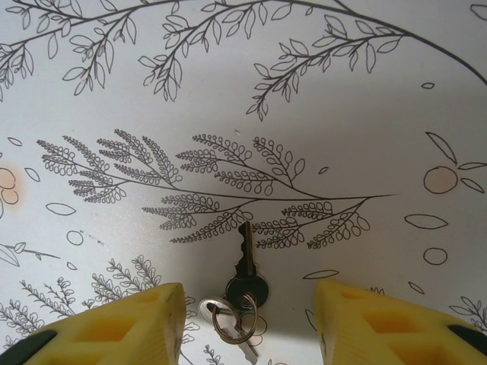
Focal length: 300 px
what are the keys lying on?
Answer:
a white surface with leafy drawings
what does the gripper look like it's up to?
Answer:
it seems to be lining up to pick up the keys.
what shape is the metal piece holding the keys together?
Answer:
it's a round ring.
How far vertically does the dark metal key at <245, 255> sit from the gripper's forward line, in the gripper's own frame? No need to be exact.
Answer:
1 cm up.
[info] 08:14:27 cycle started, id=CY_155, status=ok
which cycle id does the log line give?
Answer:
the cycle id is CY_155.
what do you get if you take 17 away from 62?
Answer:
62 minus 17 is 45.
